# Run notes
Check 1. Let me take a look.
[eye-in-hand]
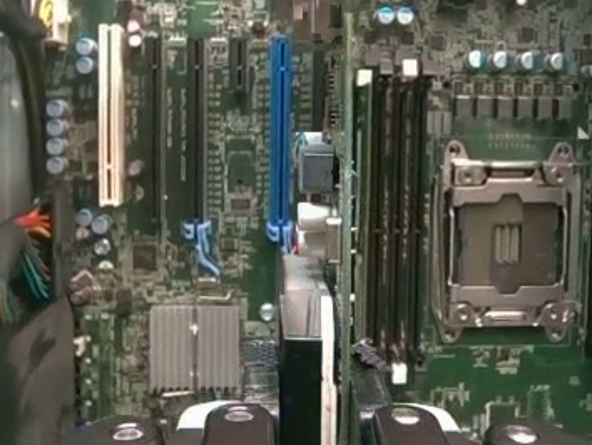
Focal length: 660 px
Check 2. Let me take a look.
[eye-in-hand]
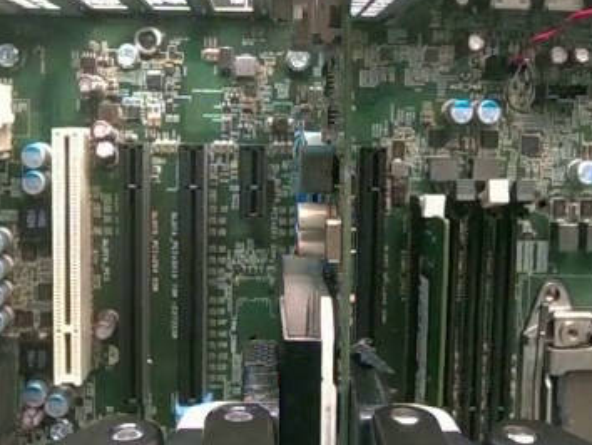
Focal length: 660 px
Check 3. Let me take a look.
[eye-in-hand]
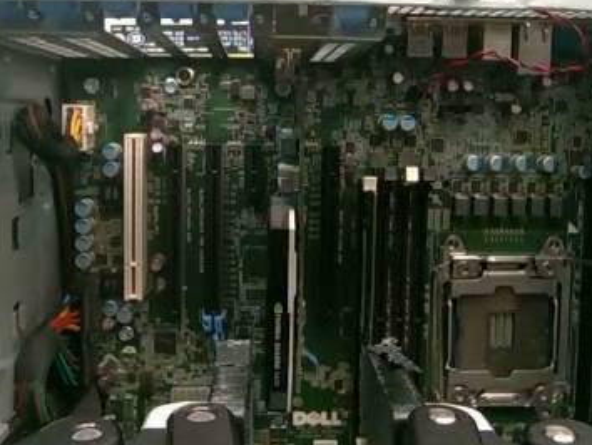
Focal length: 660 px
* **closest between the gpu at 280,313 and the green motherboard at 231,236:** The gpu.
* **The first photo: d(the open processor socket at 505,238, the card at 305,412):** 238 millimetres.
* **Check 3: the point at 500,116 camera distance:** 352 millimetres.
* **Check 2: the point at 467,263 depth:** 234 millimetres.
